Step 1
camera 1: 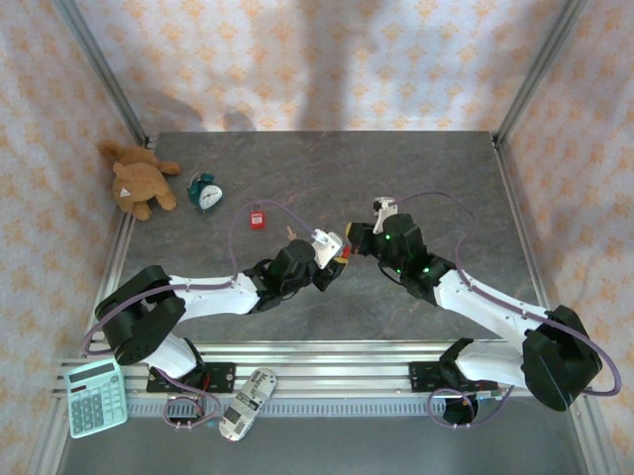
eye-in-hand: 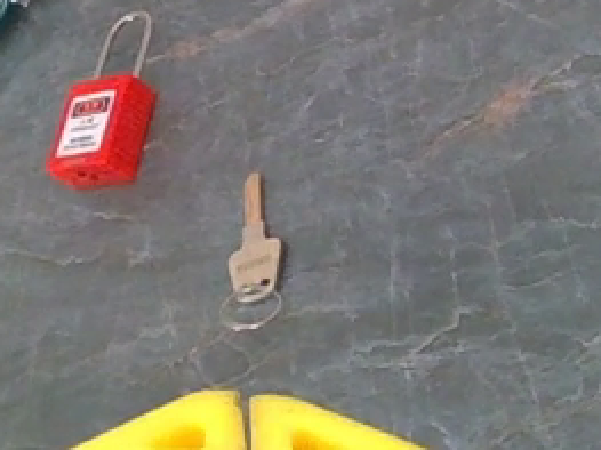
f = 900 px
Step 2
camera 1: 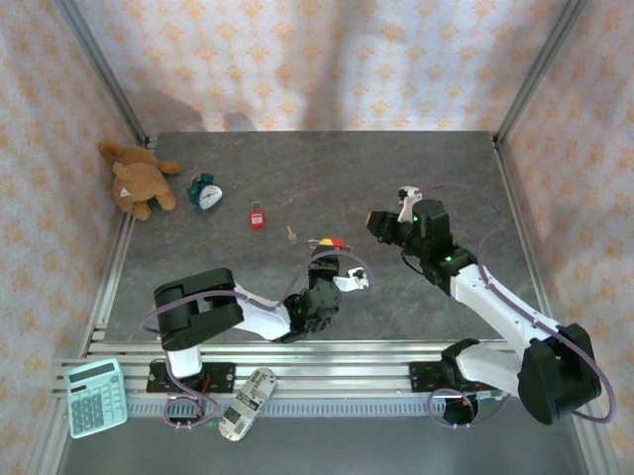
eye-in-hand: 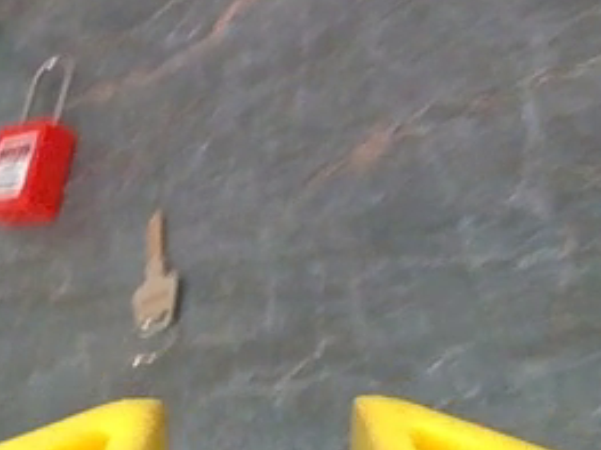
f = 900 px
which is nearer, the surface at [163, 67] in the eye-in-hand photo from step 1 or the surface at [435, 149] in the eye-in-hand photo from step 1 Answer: the surface at [435, 149] in the eye-in-hand photo from step 1
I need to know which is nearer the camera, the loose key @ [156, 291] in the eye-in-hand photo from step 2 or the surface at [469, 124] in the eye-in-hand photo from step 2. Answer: the surface at [469, 124] in the eye-in-hand photo from step 2
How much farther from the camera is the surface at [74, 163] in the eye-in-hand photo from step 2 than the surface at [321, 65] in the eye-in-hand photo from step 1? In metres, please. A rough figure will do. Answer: 0.07m
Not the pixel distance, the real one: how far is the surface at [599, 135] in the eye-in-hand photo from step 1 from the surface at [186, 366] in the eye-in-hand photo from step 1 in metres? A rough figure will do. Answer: roughly 0.16m
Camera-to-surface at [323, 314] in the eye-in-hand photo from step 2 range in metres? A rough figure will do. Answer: roughly 0.32m
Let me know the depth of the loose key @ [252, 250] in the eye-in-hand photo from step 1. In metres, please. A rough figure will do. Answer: roughly 0.33m
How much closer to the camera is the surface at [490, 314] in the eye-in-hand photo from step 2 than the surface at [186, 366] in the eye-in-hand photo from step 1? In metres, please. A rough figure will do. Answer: 0.05m
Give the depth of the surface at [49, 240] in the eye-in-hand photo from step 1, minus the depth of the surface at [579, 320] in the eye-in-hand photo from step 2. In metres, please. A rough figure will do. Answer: 0.13m
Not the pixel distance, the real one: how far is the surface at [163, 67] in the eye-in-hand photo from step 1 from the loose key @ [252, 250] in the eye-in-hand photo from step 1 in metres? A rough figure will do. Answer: roughly 0.12m
